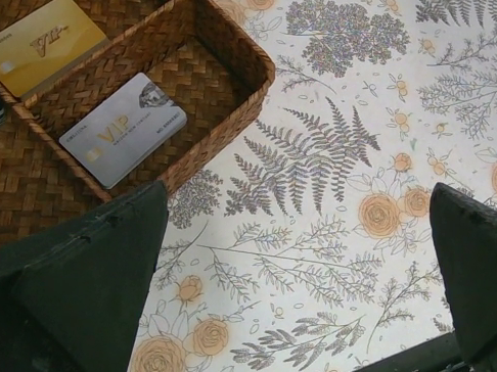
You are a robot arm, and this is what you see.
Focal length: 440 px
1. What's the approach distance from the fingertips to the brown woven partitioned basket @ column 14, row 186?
That'd be 102mm.
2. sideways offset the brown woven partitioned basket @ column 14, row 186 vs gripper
216mm left, more or less.
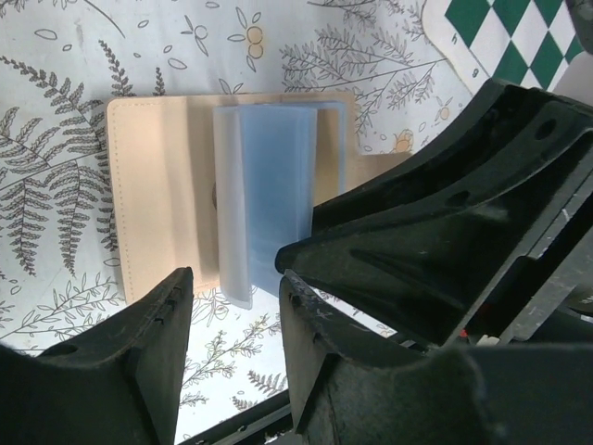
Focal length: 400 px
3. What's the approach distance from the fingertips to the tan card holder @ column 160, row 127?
That'd be 83mm.
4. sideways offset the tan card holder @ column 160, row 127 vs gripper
37mm left, more or less.
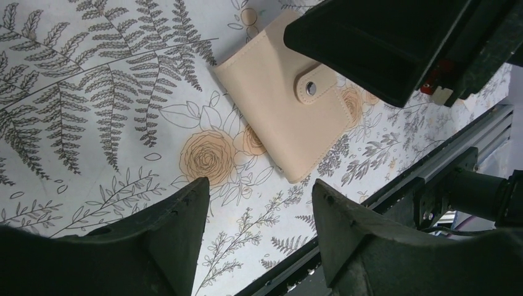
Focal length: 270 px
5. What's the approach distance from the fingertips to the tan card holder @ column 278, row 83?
That'd be 67mm.
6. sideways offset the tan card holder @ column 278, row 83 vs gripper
13mm right, more or less.
